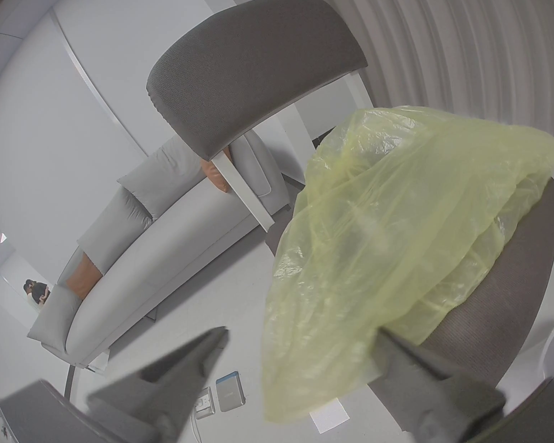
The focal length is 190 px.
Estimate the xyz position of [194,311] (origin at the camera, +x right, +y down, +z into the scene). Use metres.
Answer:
(-0.493, 0.516, 0.968)

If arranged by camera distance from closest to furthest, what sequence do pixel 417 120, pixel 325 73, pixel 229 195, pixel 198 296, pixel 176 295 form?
pixel 417 120 → pixel 325 73 → pixel 229 195 → pixel 198 296 → pixel 176 295

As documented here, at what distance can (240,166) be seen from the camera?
86.0cm

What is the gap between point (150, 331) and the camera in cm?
103.1

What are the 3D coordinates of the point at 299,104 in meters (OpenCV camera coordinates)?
(0.187, -1.039, 1.487)

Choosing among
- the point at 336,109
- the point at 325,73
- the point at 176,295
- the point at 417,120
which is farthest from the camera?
the point at 336,109

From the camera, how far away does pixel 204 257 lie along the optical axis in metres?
0.98

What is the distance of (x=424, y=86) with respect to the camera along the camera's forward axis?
3.237ft

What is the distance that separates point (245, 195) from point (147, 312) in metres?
1.19

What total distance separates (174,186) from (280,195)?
0.76m

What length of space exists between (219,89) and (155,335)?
140.7 centimetres

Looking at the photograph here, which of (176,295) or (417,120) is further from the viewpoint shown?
(176,295)

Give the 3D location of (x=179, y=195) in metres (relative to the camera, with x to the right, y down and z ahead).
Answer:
(-0.682, -0.189, 1.219)

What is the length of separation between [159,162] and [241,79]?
116.0cm

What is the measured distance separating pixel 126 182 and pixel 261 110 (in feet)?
4.30

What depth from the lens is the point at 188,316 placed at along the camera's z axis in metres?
0.95

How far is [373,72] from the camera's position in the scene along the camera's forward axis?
4.354 feet

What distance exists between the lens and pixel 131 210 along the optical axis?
1.18 metres

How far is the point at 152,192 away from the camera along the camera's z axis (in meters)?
1.16

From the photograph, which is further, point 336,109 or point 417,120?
point 336,109

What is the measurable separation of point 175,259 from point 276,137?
87.4 centimetres

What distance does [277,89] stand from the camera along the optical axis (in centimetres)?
26.7

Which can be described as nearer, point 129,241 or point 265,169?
point 265,169
